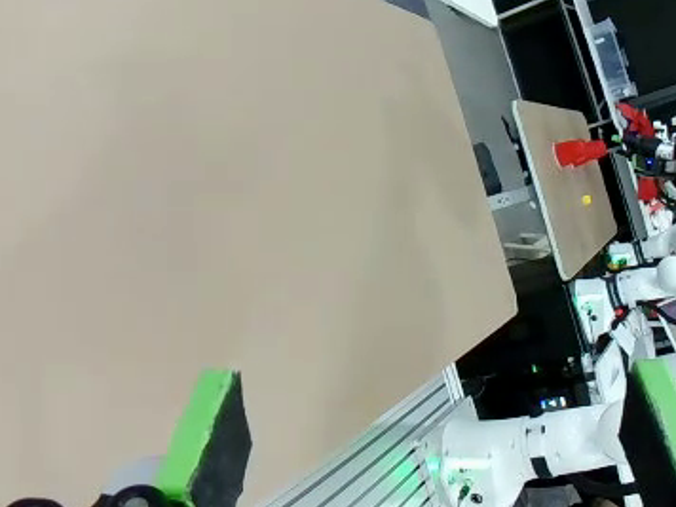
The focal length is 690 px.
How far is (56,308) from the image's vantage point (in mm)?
472

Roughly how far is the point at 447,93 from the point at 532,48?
3647mm

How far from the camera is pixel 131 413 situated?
50.7 centimetres

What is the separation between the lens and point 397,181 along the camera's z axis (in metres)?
0.985

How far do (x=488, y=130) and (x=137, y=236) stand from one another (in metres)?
3.484

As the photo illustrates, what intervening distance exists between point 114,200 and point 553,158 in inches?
82.27

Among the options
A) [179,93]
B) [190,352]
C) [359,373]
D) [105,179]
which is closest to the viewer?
[105,179]

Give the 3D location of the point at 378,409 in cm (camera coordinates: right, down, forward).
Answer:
(4.5, 18.2, 79.0)

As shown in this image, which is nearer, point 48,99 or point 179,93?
point 48,99

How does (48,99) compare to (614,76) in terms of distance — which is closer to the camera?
(48,99)

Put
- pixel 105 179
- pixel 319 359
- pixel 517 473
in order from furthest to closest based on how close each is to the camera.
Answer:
pixel 517 473 → pixel 319 359 → pixel 105 179

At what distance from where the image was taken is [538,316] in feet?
7.385

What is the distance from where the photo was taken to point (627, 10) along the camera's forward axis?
4027 millimetres

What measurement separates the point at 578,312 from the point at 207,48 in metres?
1.776

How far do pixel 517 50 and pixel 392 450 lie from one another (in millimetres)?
4103

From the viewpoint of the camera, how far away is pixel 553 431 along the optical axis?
1068mm

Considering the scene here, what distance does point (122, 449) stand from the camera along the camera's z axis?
0.489 m

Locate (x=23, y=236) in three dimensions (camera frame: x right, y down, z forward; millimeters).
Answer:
(-227, -8, 462)

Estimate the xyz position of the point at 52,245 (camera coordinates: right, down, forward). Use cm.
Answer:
(-21.2, -0.2, 48.2)

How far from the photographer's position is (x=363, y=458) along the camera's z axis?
38.50 inches

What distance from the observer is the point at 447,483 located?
44.04 inches

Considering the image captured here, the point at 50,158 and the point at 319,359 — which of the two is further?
the point at 319,359

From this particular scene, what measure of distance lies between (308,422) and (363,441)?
33.2 centimetres
